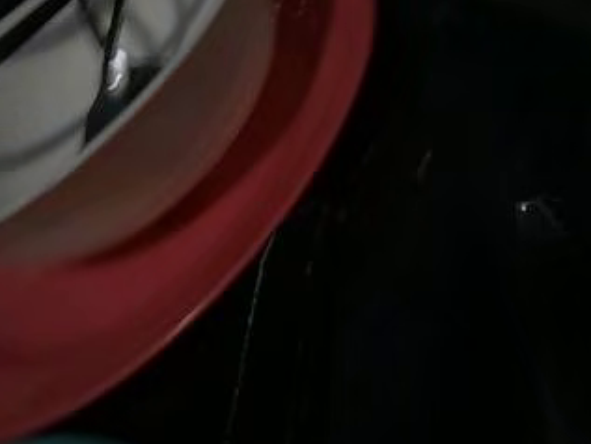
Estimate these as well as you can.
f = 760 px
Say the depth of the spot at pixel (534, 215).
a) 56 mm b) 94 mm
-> b)
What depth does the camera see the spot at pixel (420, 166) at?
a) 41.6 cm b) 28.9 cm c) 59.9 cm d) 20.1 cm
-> d)
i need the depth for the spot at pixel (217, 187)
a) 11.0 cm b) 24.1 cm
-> b)
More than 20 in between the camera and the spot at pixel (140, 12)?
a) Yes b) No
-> b)
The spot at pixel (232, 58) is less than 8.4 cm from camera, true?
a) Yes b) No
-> b)
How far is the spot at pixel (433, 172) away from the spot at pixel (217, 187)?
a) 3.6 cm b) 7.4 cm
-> b)
